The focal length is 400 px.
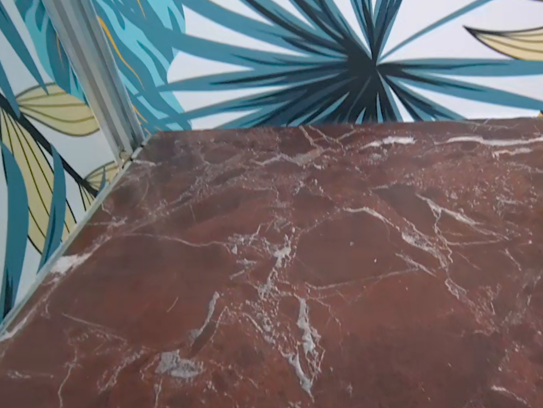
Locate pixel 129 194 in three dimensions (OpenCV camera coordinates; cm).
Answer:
(-13.9, -0.7, 41.6)

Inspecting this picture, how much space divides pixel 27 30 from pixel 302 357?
1.316ft

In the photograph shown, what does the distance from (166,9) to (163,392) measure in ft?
1.217

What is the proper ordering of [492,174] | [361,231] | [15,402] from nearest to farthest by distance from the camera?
[15,402] → [361,231] → [492,174]

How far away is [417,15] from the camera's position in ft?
1.328

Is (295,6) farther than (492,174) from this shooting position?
Yes

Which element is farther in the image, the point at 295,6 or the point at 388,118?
the point at 388,118

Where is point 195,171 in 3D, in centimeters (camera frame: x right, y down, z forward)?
(-7.7, -3.0, 42.9)

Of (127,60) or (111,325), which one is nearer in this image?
(111,325)

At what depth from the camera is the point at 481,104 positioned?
0.438 m

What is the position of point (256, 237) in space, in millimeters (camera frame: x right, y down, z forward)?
(-11, 27, 335)

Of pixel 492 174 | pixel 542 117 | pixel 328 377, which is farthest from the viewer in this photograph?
pixel 542 117

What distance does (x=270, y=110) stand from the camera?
0.494 meters

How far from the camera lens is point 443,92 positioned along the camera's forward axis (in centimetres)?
44.1

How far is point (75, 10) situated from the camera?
0.457 m

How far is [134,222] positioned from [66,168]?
145 mm

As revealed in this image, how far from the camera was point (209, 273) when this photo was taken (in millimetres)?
313

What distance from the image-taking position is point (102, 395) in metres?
0.251

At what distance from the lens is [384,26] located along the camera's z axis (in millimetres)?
417

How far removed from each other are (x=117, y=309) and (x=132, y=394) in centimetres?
7.1

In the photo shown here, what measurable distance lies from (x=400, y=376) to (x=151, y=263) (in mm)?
211

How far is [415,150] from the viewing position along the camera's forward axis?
39.1 cm

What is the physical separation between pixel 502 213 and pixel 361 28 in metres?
0.234
